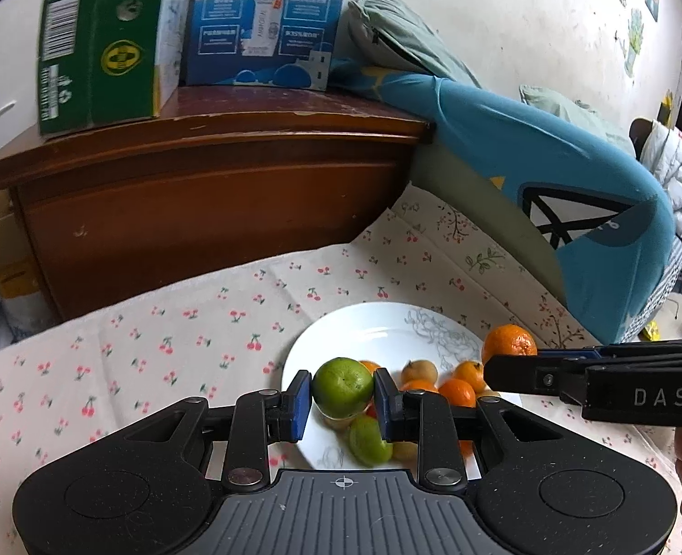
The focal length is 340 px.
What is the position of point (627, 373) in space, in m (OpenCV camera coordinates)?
(0.096, 0.031, 0.080)

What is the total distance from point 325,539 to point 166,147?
0.975 ft

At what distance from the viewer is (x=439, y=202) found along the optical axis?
38.1 cm

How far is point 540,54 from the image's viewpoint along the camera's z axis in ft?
2.720

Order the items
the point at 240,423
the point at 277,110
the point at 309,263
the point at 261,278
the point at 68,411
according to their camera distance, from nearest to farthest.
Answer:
the point at 240,423, the point at 68,411, the point at 277,110, the point at 261,278, the point at 309,263

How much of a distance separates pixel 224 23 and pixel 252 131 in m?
0.302

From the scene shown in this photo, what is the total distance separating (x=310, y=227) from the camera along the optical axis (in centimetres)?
40.0

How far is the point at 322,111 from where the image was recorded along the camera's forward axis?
0.304 m

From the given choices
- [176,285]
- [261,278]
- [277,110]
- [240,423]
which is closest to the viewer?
[240,423]

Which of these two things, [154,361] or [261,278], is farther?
[261,278]

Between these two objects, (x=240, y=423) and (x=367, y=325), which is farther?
(x=367, y=325)

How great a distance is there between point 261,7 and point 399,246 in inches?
16.50

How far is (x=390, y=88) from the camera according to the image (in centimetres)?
42.5

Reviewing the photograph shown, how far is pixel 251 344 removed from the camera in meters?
0.278

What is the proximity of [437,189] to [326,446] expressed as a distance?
314mm

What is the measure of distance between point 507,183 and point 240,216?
0.912ft

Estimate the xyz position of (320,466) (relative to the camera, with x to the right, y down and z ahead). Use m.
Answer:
(-0.013, 0.119, 0.190)

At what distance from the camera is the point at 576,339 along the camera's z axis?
25.8 cm

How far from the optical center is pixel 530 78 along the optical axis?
870mm

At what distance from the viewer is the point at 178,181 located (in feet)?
0.939

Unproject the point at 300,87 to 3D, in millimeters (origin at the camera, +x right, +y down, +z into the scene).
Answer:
(-64, -297, 469)

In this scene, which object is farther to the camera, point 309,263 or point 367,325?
point 309,263

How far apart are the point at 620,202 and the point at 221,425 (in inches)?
12.27
